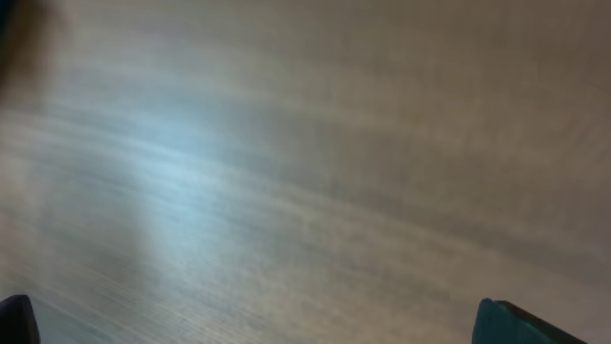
Between the spot at pixel (548, 278) and the spot at pixel (14, 138), how much farther out is the latter? Answer in m.
Around 0.139 metres

Report the depth value at the spot at pixel (170, 55). Answer in m.
Around 0.385 metres

Looking at this photo, is the spot at pixel (56, 138) or the spot at pixel (545, 141) farther from where the picture was taken?
The spot at pixel (56, 138)

Need depth of the spot at pixel (408, 28) from the camera. Answer in m.
Around 0.332 metres

Judging from the image, how far is the spot at pixel (408, 28) from the spot at pixel (354, 294)? Answer in m.
Around 0.189 metres

